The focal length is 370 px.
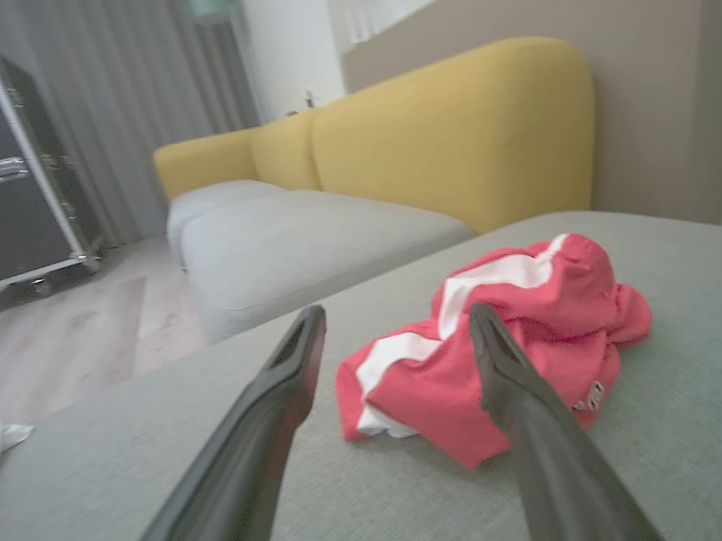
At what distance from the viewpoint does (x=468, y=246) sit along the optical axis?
1.761ft

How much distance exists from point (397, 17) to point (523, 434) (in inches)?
81.64

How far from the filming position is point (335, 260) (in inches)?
26.72

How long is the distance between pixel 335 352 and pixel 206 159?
104.56 inches

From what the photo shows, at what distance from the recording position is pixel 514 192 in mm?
755

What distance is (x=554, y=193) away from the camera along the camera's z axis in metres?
0.785

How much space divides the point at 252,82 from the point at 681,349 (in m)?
3.781

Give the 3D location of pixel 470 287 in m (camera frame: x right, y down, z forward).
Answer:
(0.068, 0.010, 0.222)

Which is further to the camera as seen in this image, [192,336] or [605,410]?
[192,336]

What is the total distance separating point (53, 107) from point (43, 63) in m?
0.301

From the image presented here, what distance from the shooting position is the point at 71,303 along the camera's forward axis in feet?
6.437

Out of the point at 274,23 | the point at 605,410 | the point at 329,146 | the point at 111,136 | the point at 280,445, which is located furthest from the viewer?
the point at 111,136

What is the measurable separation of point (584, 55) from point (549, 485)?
3.372 ft

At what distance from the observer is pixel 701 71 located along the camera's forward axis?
24.82 inches

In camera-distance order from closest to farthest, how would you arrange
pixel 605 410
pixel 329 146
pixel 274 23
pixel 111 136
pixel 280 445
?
1. pixel 280 445
2. pixel 605 410
3. pixel 329 146
4. pixel 274 23
5. pixel 111 136

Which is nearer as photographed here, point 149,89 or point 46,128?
point 46,128

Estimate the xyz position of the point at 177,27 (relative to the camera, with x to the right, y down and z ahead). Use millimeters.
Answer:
(-1481, -1978, 3132)

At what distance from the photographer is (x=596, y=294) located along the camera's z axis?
22.2cm

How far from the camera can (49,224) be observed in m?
2.119

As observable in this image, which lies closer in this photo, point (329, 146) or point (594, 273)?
point (594, 273)

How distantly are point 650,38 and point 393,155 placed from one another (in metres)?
0.632

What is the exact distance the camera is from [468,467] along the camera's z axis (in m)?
0.180

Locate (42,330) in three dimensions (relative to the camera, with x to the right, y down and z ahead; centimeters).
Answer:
(-140.2, 26.5, 168.9)
